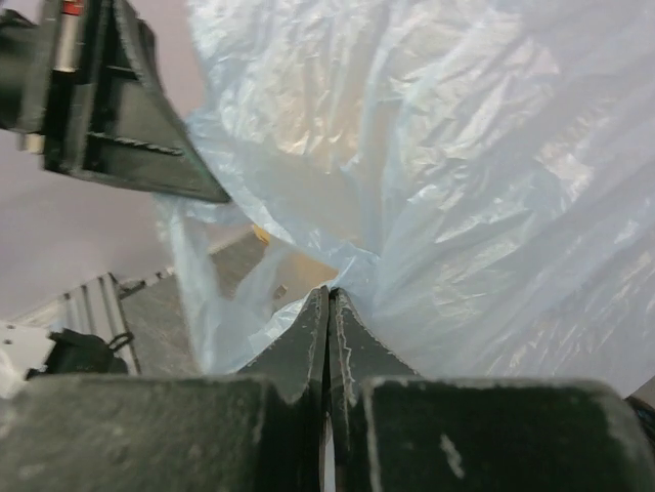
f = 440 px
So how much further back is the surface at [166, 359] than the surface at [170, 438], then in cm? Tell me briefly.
The surface at [166, 359] sits 59.1 centimeters further back.
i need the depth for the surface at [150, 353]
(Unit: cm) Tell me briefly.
Roughly 63.6 centimeters.
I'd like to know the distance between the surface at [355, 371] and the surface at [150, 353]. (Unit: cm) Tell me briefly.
Best guess: 62.8 centimeters.
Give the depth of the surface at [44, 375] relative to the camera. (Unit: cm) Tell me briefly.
41.5 centimeters or so.
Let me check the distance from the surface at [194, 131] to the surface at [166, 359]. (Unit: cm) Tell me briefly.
approx 46.4 centimeters
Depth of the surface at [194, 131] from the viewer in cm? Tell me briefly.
24.4 centimeters, roughly.
